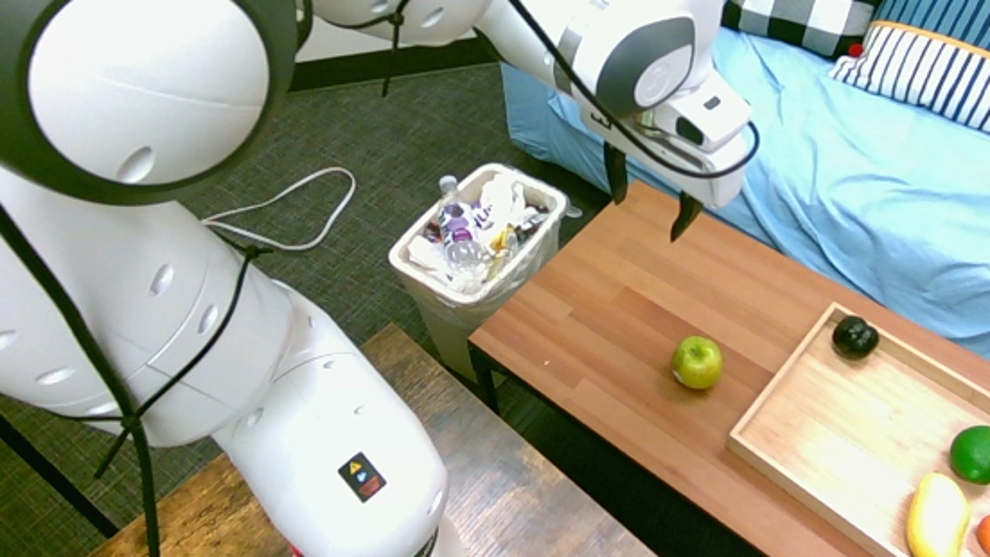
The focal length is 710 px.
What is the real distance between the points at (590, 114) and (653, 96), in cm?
21.6
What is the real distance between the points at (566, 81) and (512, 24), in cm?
6.9
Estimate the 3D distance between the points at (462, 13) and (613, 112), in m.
0.23
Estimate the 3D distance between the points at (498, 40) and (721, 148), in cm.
23.4
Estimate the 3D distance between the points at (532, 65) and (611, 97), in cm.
8.9
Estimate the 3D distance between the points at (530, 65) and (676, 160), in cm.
19.6
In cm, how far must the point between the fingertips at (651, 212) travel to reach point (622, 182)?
5.1
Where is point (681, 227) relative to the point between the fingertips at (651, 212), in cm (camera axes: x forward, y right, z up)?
-4.4, 3.0, -1.7
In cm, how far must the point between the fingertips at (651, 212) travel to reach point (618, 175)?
6.1
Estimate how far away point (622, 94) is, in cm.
57.9
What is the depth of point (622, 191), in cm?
85.7
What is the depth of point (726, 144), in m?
0.69
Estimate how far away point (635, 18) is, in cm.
56.6
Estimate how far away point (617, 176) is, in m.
0.85
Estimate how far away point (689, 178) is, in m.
0.74
